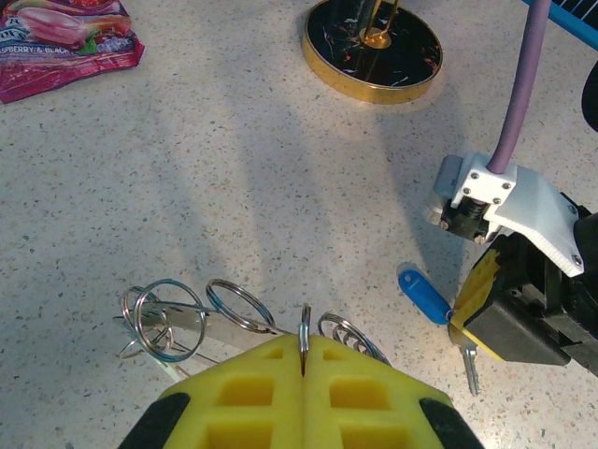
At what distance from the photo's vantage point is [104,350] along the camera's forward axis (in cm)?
22.9

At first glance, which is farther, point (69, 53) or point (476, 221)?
point (69, 53)

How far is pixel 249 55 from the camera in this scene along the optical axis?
0.38 meters

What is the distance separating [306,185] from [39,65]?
0.802ft

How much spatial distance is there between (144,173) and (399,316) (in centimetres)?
22.9

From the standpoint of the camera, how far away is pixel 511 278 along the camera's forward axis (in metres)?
0.20

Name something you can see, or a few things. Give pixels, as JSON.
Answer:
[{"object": "keyring", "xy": [238, 305]}]

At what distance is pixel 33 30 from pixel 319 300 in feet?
1.08

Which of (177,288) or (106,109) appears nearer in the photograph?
(177,288)

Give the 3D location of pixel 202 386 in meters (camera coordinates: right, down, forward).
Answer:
(-0.018, 0.030, 0.067)

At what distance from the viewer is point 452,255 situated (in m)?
0.30

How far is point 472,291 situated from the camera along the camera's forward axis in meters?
0.24

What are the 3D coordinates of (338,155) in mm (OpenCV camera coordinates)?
(36, -62, 333)

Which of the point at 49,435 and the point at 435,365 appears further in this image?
the point at 435,365

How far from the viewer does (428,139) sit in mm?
360

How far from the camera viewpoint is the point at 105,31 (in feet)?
1.09

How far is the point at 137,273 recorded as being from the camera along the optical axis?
10.03 inches

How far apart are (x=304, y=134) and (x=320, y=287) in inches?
5.79
